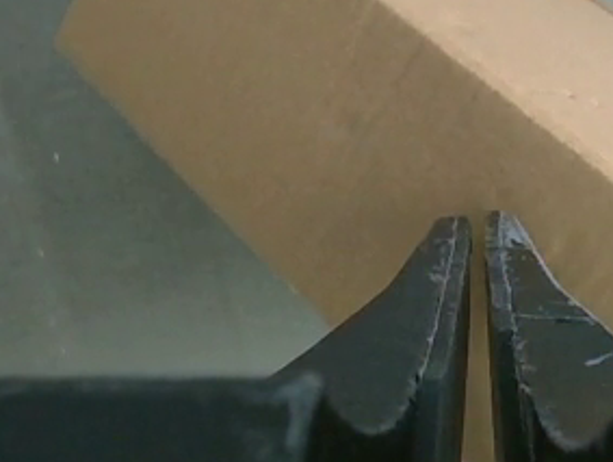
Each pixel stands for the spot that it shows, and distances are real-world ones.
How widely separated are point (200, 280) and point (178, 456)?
25.7 cm

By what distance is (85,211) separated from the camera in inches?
10.46

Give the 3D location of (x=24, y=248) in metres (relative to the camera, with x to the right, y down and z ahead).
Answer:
(-0.076, 0.004, 0.253)

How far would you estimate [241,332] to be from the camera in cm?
29.9

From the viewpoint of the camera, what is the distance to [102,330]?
267 mm

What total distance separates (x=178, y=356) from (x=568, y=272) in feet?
0.545

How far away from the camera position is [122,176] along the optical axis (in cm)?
27.5

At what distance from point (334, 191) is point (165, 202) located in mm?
128

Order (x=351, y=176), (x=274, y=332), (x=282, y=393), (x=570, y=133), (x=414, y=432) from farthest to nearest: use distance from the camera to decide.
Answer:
(x=274, y=332) → (x=351, y=176) → (x=570, y=133) → (x=414, y=432) → (x=282, y=393)

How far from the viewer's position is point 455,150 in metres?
0.151

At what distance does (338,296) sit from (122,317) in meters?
0.119

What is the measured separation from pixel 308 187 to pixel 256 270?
139 mm

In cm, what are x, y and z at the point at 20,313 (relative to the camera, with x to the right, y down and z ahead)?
(-7.6, 2.1, 25.1)

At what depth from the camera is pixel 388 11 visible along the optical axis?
0.156m

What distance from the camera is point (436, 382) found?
0.269 ft

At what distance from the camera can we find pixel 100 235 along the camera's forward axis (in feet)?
0.880

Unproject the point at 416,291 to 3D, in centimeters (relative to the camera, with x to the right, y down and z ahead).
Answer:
(1.4, 0.7, 10.6)

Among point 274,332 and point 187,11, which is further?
point 274,332

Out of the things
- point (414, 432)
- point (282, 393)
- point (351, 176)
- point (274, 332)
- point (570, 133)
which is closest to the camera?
point (282, 393)

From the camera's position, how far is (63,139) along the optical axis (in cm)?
26.3

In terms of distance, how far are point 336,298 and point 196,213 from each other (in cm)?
13.0

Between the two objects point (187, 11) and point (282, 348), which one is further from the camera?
point (282, 348)
